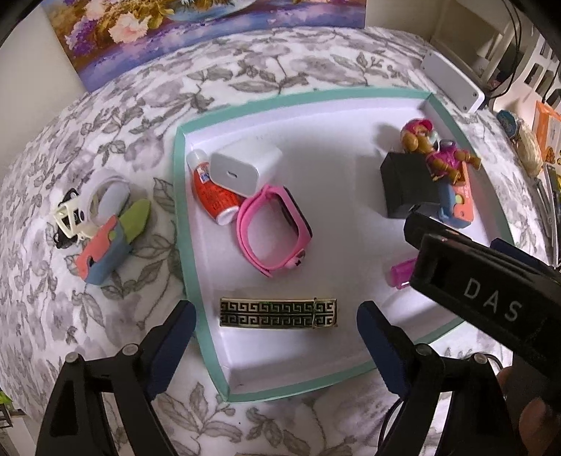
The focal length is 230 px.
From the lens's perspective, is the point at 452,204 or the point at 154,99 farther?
the point at 154,99

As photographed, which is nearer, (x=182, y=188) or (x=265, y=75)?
(x=182, y=188)

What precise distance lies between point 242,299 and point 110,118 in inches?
13.05

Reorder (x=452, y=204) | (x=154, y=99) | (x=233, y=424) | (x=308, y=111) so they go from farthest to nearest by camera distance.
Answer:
(x=154, y=99) > (x=308, y=111) > (x=452, y=204) > (x=233, y=424)

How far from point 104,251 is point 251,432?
0.201 meters

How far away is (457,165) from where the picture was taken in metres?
0.149

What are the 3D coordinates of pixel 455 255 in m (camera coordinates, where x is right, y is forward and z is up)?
(0.063, 0.063, -0.009)

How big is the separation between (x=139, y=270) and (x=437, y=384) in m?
0.216

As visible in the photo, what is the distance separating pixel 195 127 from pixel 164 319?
0.172 m

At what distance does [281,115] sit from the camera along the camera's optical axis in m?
0.204

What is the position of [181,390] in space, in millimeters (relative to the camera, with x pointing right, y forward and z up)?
(-81, 137, -131)

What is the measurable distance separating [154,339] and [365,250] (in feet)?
0.499

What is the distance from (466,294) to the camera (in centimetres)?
5.8

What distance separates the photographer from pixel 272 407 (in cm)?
13.2

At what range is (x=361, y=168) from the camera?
189mm

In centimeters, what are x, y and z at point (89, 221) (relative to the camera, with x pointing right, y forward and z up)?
(-19.5, 17.0, 1.0)

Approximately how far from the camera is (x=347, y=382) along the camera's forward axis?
0.449ft

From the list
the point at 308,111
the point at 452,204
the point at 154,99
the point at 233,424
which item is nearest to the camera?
the point at 233,424

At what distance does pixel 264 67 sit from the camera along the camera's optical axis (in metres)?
0.247

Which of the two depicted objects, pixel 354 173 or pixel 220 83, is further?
pixel 220 83

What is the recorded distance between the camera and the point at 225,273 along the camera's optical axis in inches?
6.50

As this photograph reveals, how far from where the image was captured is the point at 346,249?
0.167 meters

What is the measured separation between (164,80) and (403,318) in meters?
0.416
